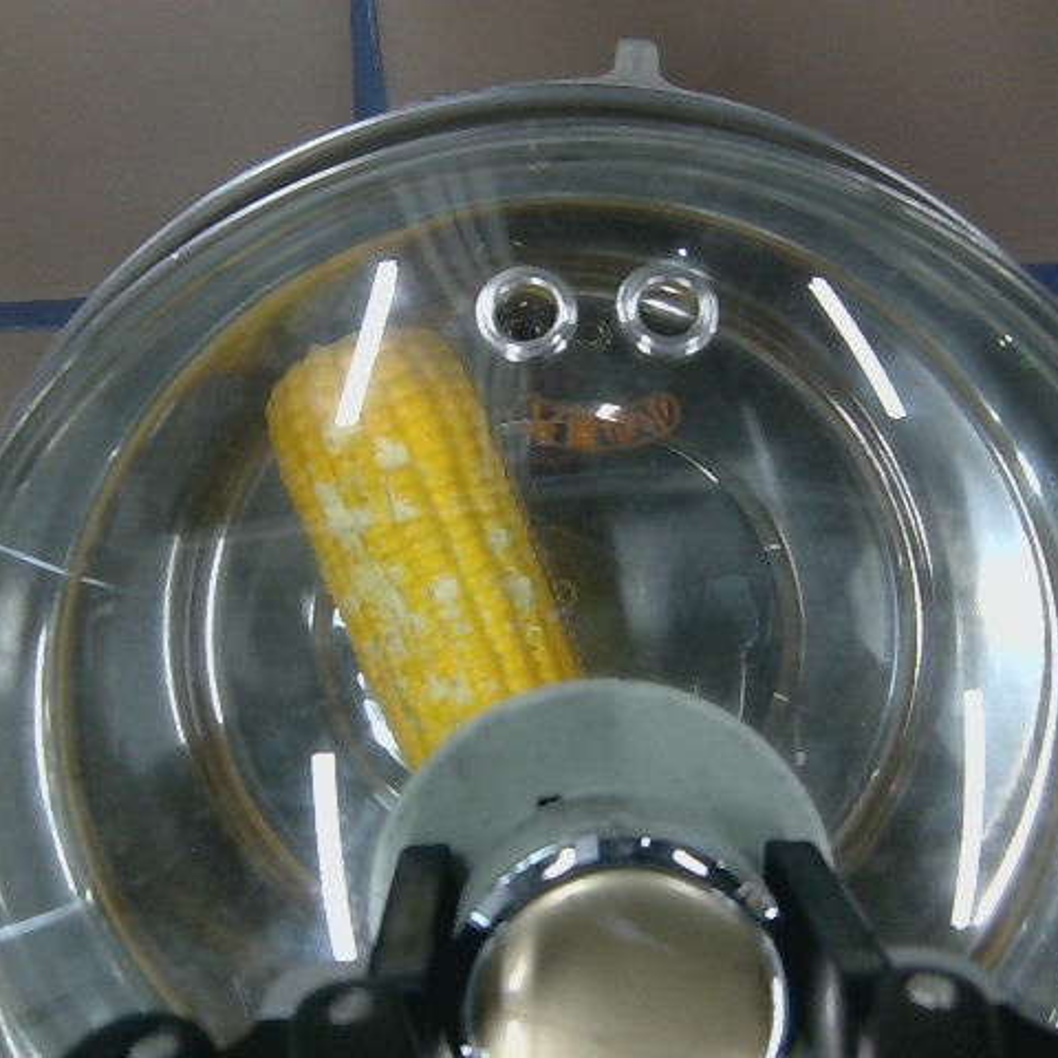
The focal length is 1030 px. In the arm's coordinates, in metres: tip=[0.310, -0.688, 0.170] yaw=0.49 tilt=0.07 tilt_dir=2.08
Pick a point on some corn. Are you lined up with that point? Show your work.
Corn: at (402, 494)
Spot straight below the gripper: (606, 898)
Error right in the image ≈ -0.039 m
Error up in the image ≈ 0.064 m
Image right, in the arm's axes = (cos(yaw), sin(yaw)) = (cos(0.49), sin(0.49)) = (0.882, 0.471)
Image up, in the arm's axes = (-sin(yaw), cos(yaw)) = (-0.471, 0.882)
Move = error right · image right + error up · image up = -0.039 · (0.882, 0.471) + 0.064 · (-0.471, 0.882) = (-0.065, 0.038) m
Goal = tip + move = (0.310, -0.688) + (-0.065, 0.038) = (0.245, -0.650) m
Length of the move = √((-0.065)² + 0.038²) = 0.075 m
Lined up (within 0.02 m)? 0.075 ≥ 0.02, so no
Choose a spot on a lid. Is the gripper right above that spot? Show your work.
Lid: at (655, 395)
Spot straight below the gripper: (606, 898)
Error right in the image ≈ 0.020 m
Error up in the image ≈ 0.087 m
Image right, in the arm's axes = (cos(yaw), sin(yaw)) = (cos(0.49), sin(0.49)) = (0.882, 0.471)
Image up, in the arm's axes = (-sin(yaw), cos(yaw)) = (-0.471, 0.882)
Move = error right · image right + error up · image up = 0.020 · (0.882, 0.471) + 0.087 · (-0.471, 0.882) = (-0.023, 0.086) m
Goal = tip + move = (0.310, -0.688) + (-0.023, 0.086) = (0.287, -0.602) m
Length of the move = √((-0.023)² + 0.086²) = 0.089 m
Lined up (within 0.02 m)? 0.089 ≥ 0.02, so no
